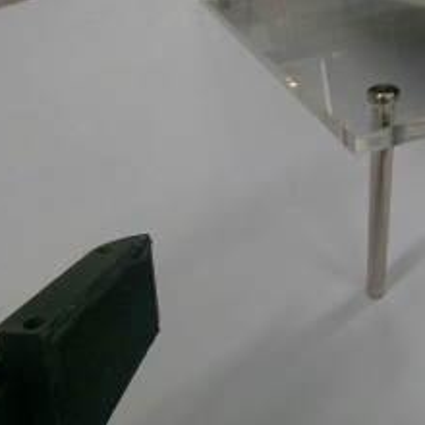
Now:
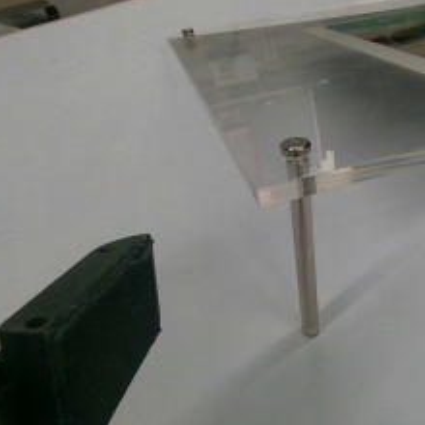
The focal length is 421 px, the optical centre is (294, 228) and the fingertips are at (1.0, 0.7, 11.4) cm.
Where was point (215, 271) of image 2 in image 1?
[271, 232]
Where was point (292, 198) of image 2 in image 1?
[381, 148]
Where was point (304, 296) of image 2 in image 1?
[373, 255]
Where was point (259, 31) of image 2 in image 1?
out of view
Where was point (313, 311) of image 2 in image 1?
[381, 271]
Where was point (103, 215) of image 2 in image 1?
[150, 178]
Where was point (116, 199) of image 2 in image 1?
[162, 163]
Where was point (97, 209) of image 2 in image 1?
[143, 173]
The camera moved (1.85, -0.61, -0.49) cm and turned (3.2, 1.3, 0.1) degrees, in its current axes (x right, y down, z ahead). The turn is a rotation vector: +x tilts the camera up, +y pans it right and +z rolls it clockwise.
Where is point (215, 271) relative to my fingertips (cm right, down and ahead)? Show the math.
In image 1: (271, 232)
Lens distortion: small
With the camera's turn undone = (271, 232) rotated by (-3.2, -1.3, -0.1) degrees = (261, 256)
Shift in x = 261 - 215 = 46 px
Pixels from centre = 261 - 294 = -33 px
Depth = (focal length × move right - pixels from centre × move ahead) / shift = (421 × 1.85 - (-33) × (-0.49)) / 46 = (778.85 - 16.17) / 46 = 762.68 / 46 = 16.6 cm
Right of the camera = (x - centre x) × depth / focal length = (215 - 294) × 16.6 / 421 = -3.1 cm
Down from the camera = (y - centre y) × depth / focal length = (271 - 228) × 16.6 / 421 = 1.7 cm
Offset = (right, down, depth) - fingertips = (-3.1, 1.7, 16.6) - (1.0, 0.7, 11.4) = (-4.1, 1.0, 5.2) cm
Would closing now pinch that exact spot? no
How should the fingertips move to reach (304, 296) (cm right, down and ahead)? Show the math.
In image 1: (373, 255)
Lens distortion: small
With the camera's turn undone = (373, 255) rotated by (-3.2, -1.3, -0.1) degrees = (364, 278)
Shift in x = 364 - 304 = 60 px
Pixels from centre = 364 - 294 = 70 px
Depth = (focal length × move right - pixels from centre × move ahead) / shift = (421 × 1.85 - 70 × (-0.49)) / 60 = (778.85 - (-34.3)) / 60 = 813.15 / 60 = 13.6 cm
Right of the camera = (x - centre x) × depth / focal length = (304 - 294) × 13.6 / 421 = 0.3 cm
Down from the camera = (y - centre y) × depth / focal length = (296 - 228) × 13.6 / 421 = 2.2 cm
Offset = (right, down, depth) - fingertips = (0.3, 2.2, 13.6) - (1.0, 0.7, 11.4) = (-0.7, 1.5, 2.2) cm
Would closing now pinch that exact spot? no
